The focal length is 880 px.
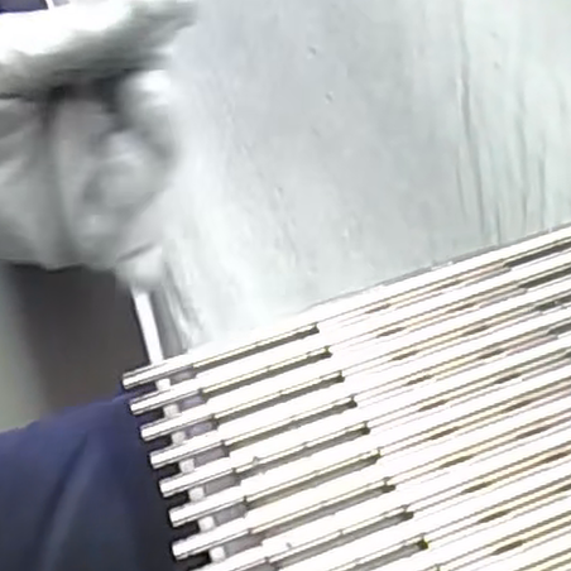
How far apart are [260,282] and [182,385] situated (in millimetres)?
50

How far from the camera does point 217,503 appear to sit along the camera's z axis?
0.28 metres

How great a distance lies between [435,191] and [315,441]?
11.6 centimetres

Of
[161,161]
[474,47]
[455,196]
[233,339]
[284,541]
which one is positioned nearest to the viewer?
[161,161]

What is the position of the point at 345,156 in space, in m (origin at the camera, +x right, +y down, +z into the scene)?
(0.024, -0.052, 0.358)

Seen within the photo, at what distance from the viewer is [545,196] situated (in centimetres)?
34.2

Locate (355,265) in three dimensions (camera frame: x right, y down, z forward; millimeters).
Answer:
(26, -7, 324)

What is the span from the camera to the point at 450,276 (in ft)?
1.04

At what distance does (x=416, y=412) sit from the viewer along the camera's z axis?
0.29 meters

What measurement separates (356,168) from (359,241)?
3.8 cm

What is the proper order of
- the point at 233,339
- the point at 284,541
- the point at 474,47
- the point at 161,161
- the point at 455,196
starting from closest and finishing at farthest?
the point at 161,161
the point at 284,541
the point at 233,339
the point at 455,196
the point at 474,47

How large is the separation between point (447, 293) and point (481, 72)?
0.378 ft

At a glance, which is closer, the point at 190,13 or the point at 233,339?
the point at 190,13

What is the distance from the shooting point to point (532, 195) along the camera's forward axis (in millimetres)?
342

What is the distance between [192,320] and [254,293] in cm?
2.4

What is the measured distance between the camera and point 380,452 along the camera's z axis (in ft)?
0.94

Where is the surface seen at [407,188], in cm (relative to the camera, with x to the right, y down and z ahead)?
(4.8, -3.8, 34.9)

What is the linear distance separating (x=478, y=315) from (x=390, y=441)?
0.185ft

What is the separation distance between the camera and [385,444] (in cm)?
28.7

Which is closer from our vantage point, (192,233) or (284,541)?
(284,541)

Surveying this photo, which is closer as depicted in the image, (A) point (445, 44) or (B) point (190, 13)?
(B) point (190, 13)

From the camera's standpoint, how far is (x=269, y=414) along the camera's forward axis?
11.54 inches

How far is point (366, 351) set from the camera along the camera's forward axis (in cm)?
30.2
